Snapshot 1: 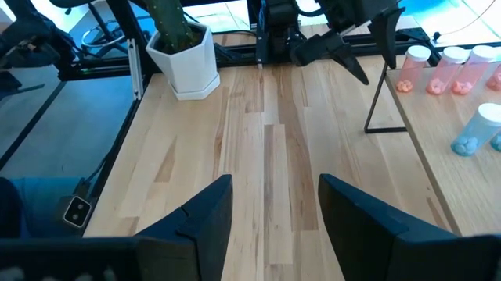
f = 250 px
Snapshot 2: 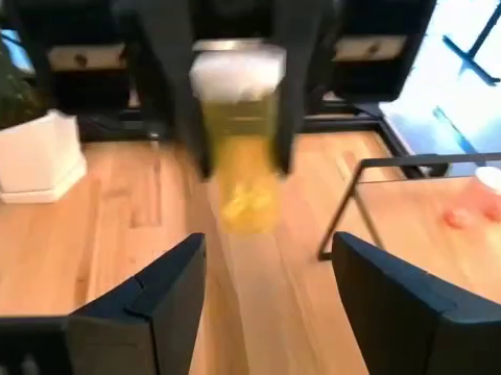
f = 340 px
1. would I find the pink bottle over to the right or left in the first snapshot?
right
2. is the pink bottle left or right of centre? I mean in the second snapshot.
right
